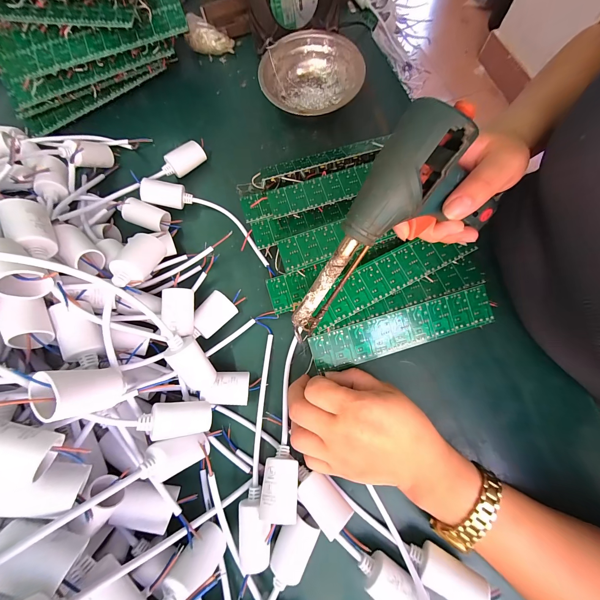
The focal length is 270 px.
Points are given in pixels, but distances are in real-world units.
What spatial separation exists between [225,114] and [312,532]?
48.8cm

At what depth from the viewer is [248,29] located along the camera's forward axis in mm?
404

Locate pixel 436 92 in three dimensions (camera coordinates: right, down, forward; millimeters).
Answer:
(653, -994, 1275)

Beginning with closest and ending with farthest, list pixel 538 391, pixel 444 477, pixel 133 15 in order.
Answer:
pixel 444 477 → pixel 538 391 → pixel 133 15

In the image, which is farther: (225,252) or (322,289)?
(225,252)

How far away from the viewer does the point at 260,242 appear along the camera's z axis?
0.974 feet

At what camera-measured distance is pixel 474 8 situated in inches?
56.12

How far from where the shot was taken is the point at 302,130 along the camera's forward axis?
0.355 metres

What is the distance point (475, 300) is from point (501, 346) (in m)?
0.054

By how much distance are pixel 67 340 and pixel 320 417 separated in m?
0.201

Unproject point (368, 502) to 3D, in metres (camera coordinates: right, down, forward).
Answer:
(0.063, 0.185, 0.243)

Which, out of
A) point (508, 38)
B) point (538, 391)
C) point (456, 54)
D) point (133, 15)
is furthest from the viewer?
point (456, 54)

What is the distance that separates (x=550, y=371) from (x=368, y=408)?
0.204m

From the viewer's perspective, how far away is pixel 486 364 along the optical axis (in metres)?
0.264

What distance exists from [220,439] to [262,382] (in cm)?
6.3

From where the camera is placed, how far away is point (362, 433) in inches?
8.01

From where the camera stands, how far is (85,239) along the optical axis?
9.74 inches

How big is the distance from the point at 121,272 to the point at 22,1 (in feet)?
1.234

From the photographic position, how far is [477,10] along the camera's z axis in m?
1.422

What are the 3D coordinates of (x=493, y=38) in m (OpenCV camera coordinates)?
(0.922, -1.245, 1.270)

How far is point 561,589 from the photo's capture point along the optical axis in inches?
7.03

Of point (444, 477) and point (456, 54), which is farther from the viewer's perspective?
point (456, 54)

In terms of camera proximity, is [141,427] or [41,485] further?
[141,427]
